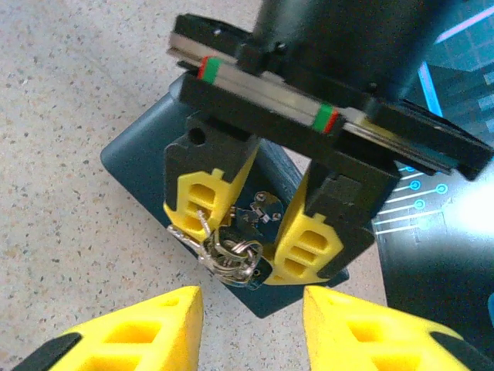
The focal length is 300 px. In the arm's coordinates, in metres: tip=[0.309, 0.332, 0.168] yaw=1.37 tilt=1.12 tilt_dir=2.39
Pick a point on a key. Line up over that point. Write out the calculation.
Key: at (227, 254)
Spot straight below the gripper: (75, 311)
Error right in the image ≈ 0.014 m
Error up in the image ≈ 0.020 m
Image right, in the arm's axes = (cos(yaw), sin(yaw)) = (cos(1.37), sin(1.37)) = (0.199, 0.980)
Image up, in the arm's axes = (-sin(yaw), cos(yaw)) = (-0.980, 0.199)
Move = error right × image right + error up × image up = 0.014 × (0.199, 0.980) + 0.020 × (-0.980, 0.199) = (-0.017, 0.018) m
Goal = tip + move = (0.309, 0.332) + (-0.017, 0.018) = (0.292, 0.350) m
Length of the move = √((-0.017)² + 0.018²) = 0.025 m
Lined up before the move (within 0.02 m)? 0.025 ≥ 0.02, so no
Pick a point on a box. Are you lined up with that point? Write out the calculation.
Box: at (139, 154)
Spot straight below the gripper: (75, 311)
Error right in the image ≈ -0.007 m (measured parallel to the ground, though from here the point appears right of the landing spot)
Error up in the image ≈ 0.082 m
Image right, in the arm's axes = (cos(yaw), sin(yaw)) = (cos(1.37), sin(1.37)) = (0.199, 0.980)
Image up, in the arm's axes = (-sin(yaw), cos(yaw)) = (-0.980, 0.199)
Move = error right × image right + error up × image up = -0.007 × (0.199, 0.980) + 0.082 × (-0.980, 0.199) = (-0.082, 0.009) m
Goal = tip + move = (0.309, 0.332) + (-0.082, 0.009) = (0.227, 0.341) m
Length of the move = √((-0.082)² + 0.009²) = 0.082 m
Lined up (within 0.02 m)? 0.082 ≥ 0.02, so no
